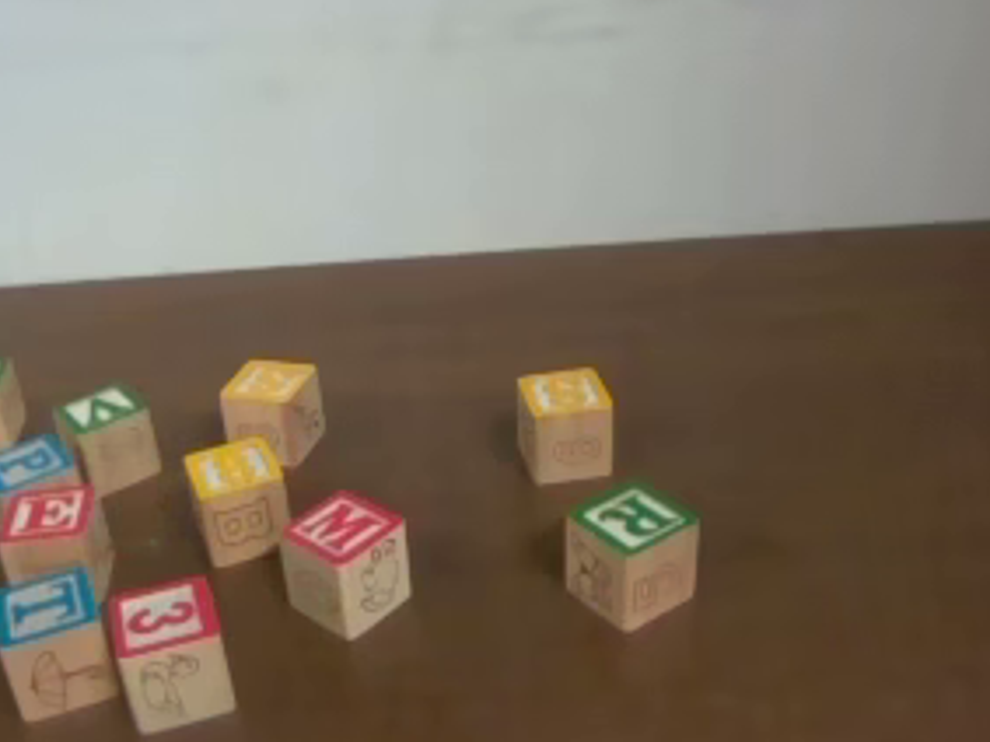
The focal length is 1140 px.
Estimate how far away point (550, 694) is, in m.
0.335
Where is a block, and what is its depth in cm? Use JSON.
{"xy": [634, 530], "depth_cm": 35.0}
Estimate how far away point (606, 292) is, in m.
0.568
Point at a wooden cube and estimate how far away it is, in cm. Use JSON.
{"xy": [348, 572], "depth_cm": 35.1}
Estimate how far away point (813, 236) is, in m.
0.604
